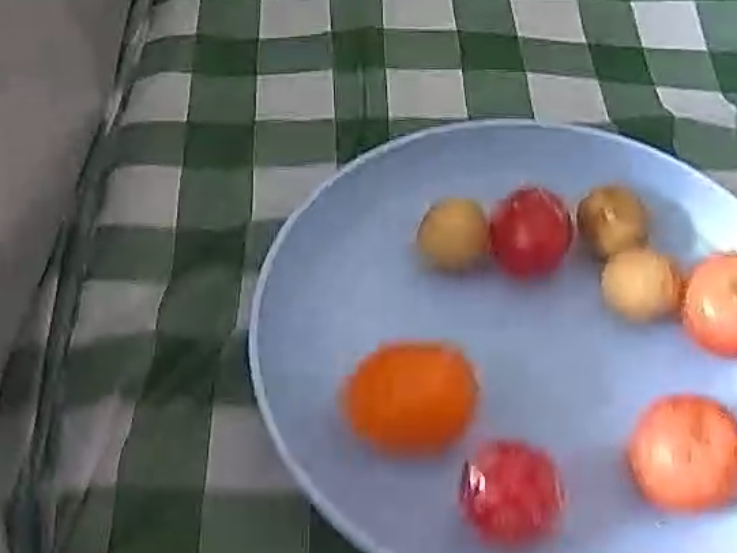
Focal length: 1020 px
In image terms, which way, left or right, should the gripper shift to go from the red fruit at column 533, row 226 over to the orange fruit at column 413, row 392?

left

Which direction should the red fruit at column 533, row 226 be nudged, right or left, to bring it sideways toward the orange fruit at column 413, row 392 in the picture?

left

